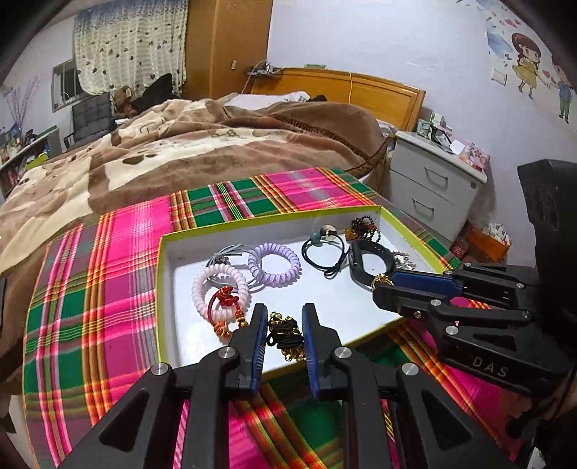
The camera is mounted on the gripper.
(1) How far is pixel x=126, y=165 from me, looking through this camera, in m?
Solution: 0.52 m
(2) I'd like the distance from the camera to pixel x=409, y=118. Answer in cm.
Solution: 89 cm
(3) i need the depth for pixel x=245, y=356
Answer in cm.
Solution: 8 cm
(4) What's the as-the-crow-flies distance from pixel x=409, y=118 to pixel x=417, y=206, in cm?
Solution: 56 cm
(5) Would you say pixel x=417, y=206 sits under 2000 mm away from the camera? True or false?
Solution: true
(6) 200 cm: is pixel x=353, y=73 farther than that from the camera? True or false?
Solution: false
